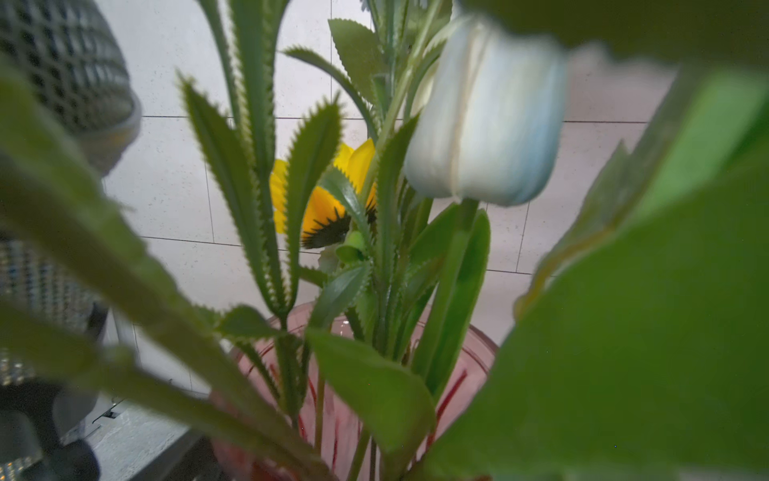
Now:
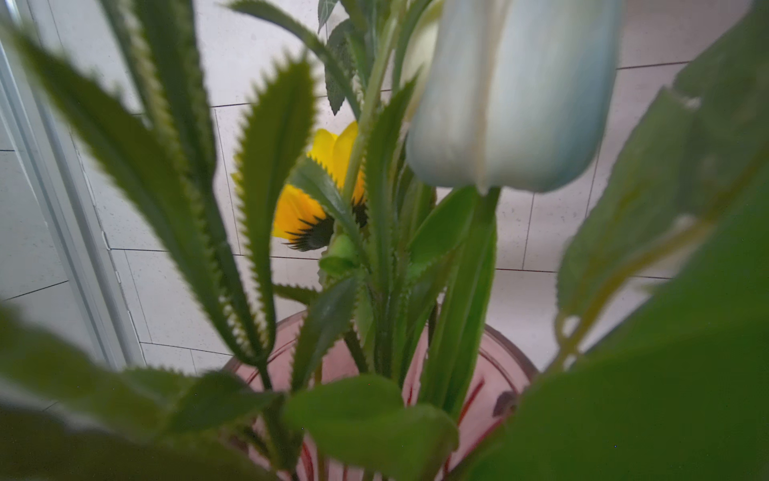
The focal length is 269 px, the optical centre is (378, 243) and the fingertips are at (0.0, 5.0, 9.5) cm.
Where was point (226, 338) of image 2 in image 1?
[261, 289]
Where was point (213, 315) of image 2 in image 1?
[254, 270]
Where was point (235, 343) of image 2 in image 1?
[267, 293]
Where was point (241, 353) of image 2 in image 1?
[269, 302]
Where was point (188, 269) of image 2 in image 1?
[244, 233]
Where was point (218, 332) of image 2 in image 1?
[256, 283]
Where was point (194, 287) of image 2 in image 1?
[245, 247]
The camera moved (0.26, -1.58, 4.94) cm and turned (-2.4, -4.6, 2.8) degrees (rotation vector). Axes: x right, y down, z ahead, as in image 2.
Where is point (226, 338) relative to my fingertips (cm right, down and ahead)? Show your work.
In image 1: (261, 289)
Lens distortion: small
With the camera's turn undone = (261, 289) rotated by (2.4, 4.6, -2.8) degrees = (289, 281)
Shift in x = 289 − 226 = 63 px
Pixels from centre = 289 − 378 = -89 px
Depth = (focal length × move right − pixels from centre × move ahead) ÷ shift = (269 × 0.26 − (-89) × 4.94) ÷ 63 = (69.94 − (-439.66)) ÷ 63 = 509.6 ÷ 63 = 8.1 cm
Right of the camera ≈ -4.6 cm
Down from the camera ≈ 2.7 cm
From the fingertips = (right, down, depth) − fingertips = (-4.6, 2.7, 8.1) − (0.0, 5.0, 9.5) = (-4.6, -2.3, -1.4) cm
Between the fingers? no
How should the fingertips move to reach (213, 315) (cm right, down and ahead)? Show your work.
In image 1: (254, 270)
Lens distortion: small
With the camera's turn undone = (254, 270) rotated by (2.4, 4.6, -2.8) degrees = (281, 263)
Shift in x = 281 − 213 = 68 px
Pixels from centre = 281 − 378 = -97 px
Depth = (focal length × move right − pixels from centre × move ahead) ÷ shift = (269 × 0.26 − (-97) × 4.94) ÷ 68 = (69.94 − (-479.18)) ÷ 68 = 549.12 ÷ 68 = 8.1 cm
Right of the camera ≈ -5.0 cm
Down from the camera ≈ 2.0 cm
From the fingertips = (right, down, depth) − fingertips = (-5.0, 2.0, 8.1) − (0.0, 5.0, 9.5) = (-5.0, -3.0, -1.4) cm
Between the fingers? no
